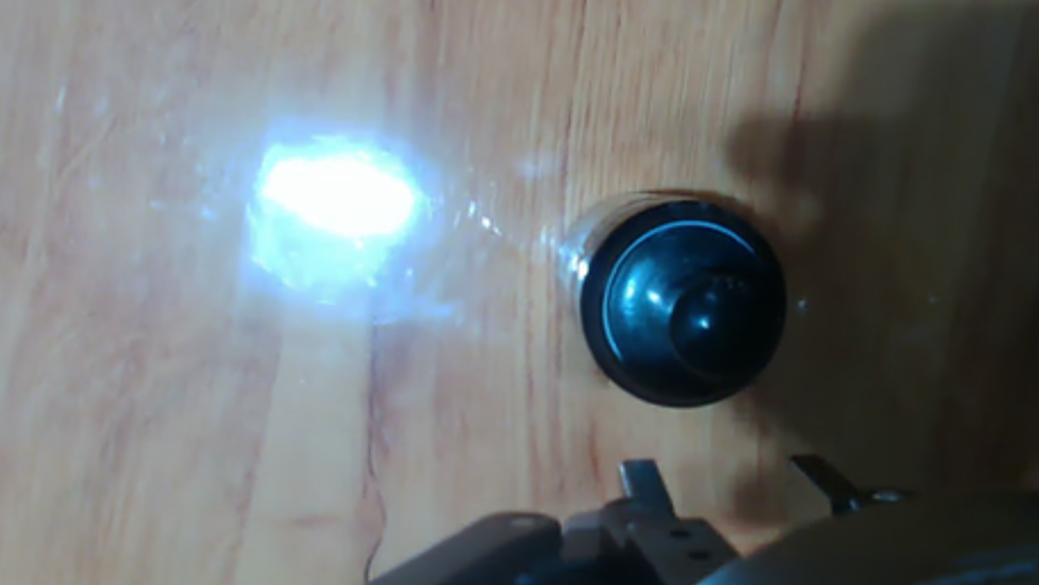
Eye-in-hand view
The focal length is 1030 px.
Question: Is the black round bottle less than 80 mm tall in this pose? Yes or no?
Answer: no

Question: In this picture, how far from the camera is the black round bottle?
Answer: 279 mm

